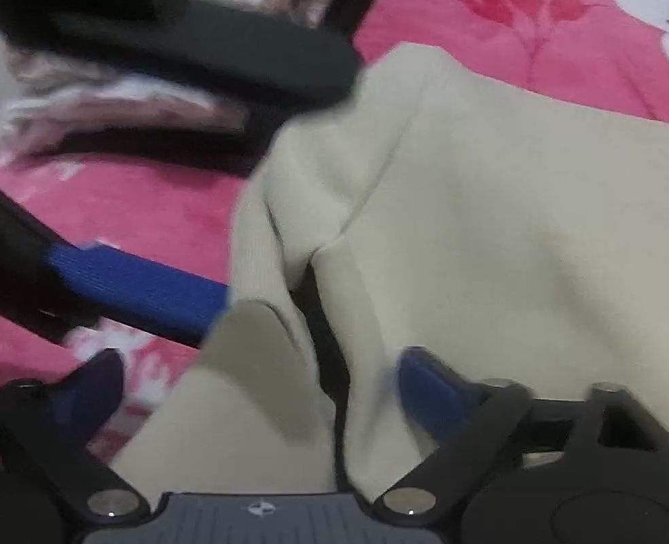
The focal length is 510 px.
Q1. depth of the surface at (45, 375)
In centimetres, please. Reply in plain English.
A1. The camera sees the surface at (45, 375) at a depth of 19.0 centimeters.

Q2. depth of the surface at (91, 480)
In centimetres, please. Reply in plain English.
A2. The camera sees the surface at (91, 480) at a depth of 5.9 centimeters.

Q3. depth of the surface at (399, 233)
In centimetres, please. Reply in plain English.
A3. The camera sees the surface at (399, 233) at a depth of 15.8 centimeters.

Q4. depth of the surface at (475, 284)
In centimetres, please. Reply in plain English.
A4. The camera sees the surface at (475, 284) at a depth of 14.8 centimeters.

Q5. depth of the surface at (619, 100)
In centimetres, please. Reply in plain English.
A5. The camera sees the surface at (619, 100) at a depth of 25.1 centimeters.

Q6. depth of the surface at (442, 293)
In centimetres, please. Reply in plain English.
A6. The camera sees the surface at (442, 293) at a depth of 14.8 centimeters.

Q7. Let me know whether the surface at (491, 193) is farther from the camera than 30 centimeters.
A7. No

Q8. Find the distance between the surface at (619, 100) and the surface at (91, 480). In centimetres, please. Reply in plain English.
A8. The straight-line distance between the surface at (619, 100) and the surface at (91, 480) is 30.6 centimeters.

